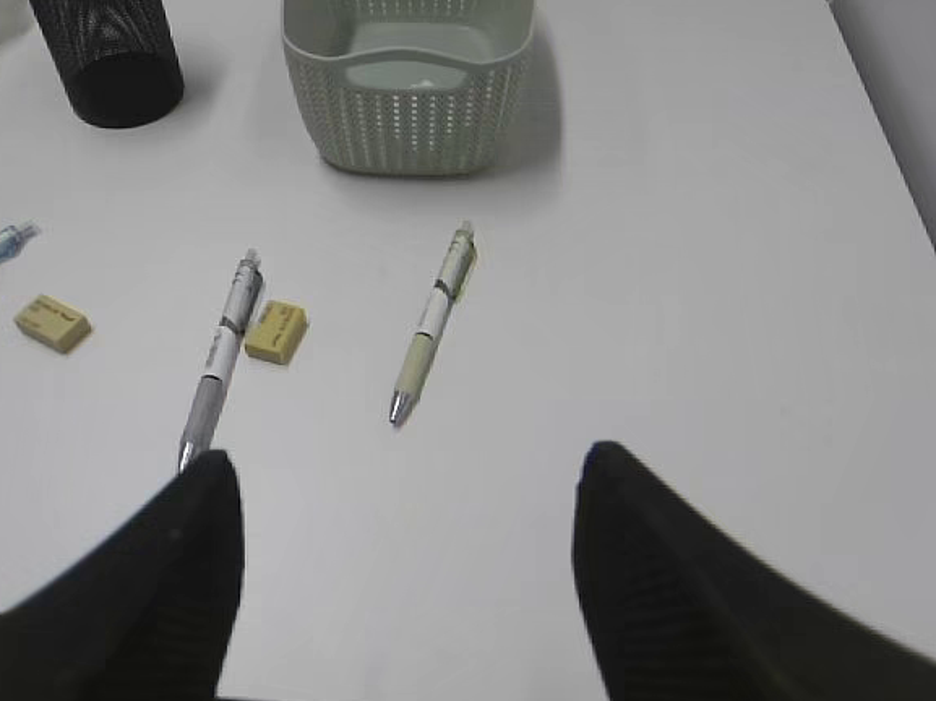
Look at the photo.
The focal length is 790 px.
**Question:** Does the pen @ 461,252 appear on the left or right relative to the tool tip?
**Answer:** right

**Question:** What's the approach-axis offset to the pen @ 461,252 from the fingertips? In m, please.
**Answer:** 0.333m

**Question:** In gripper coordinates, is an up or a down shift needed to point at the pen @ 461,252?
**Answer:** down

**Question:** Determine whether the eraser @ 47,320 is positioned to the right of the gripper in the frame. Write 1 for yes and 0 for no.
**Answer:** 0

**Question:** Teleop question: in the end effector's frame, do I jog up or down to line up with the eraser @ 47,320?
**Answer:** down

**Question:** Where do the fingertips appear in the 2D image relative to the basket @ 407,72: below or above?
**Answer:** below

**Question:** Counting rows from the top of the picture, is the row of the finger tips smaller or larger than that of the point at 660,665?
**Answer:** smaller

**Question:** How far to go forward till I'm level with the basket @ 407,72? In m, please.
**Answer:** 0.392m

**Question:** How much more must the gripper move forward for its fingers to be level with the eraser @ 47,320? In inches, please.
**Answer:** 11.5in

